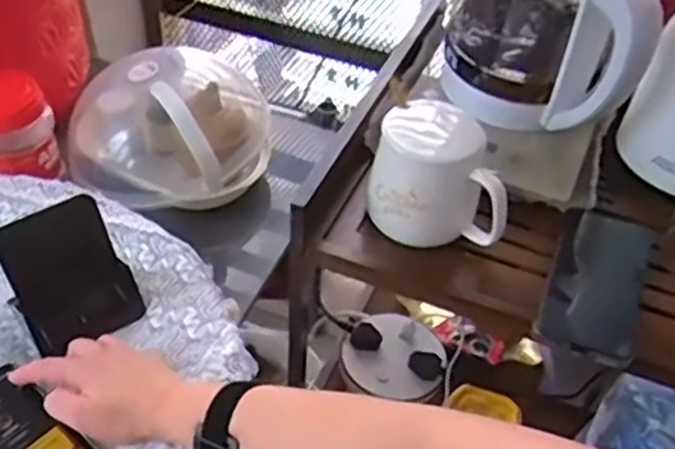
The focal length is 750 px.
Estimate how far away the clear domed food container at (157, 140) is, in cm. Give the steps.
Opposite edges: (67, 129), (271, 129)
Physical span ≈ 25.1 cm
Apparent span = 271 − 67 = 204 px
Distance from the camera = focal length × physical span / apparent span = 750 × 25.1 / 204 = 92.3 cm
